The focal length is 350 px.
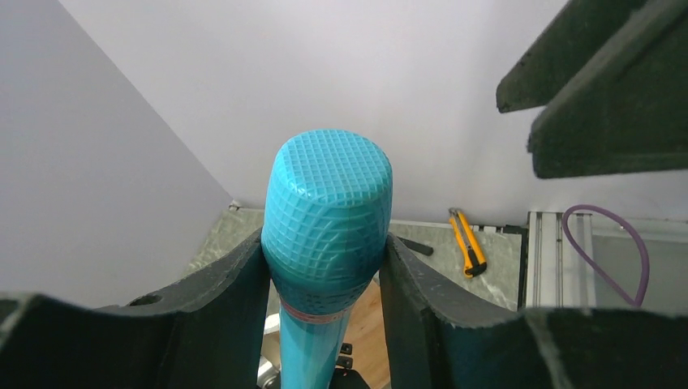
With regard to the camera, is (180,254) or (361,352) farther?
(180,254)

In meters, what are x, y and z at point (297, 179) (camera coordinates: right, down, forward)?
(-0.012, -0.005, 0.096)

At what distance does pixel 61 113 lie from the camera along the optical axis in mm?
593

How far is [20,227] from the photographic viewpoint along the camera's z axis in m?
0.56

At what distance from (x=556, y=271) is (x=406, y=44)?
40.8 cm

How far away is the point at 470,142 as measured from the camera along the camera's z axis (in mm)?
533

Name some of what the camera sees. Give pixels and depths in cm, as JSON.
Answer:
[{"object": "yellow knife", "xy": [470, 242], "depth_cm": 60.1}, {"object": "blue microphone", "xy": [329, 218], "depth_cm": 9.4}]

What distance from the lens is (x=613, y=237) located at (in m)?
0.54

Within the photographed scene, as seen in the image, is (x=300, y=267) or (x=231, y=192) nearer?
(x=300, y=267)

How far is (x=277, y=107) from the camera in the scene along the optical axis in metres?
0.61

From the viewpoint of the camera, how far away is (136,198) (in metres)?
0.72

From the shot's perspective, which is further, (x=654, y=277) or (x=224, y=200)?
(x=224, y=200)

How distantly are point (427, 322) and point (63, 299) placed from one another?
77.0 centimetres

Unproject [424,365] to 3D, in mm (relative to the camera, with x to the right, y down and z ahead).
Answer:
(16, 33, 67)

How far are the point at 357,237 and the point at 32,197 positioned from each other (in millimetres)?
697

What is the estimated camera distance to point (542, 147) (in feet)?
0.23

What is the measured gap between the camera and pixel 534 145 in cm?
7.1

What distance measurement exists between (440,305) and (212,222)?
0.89 metres
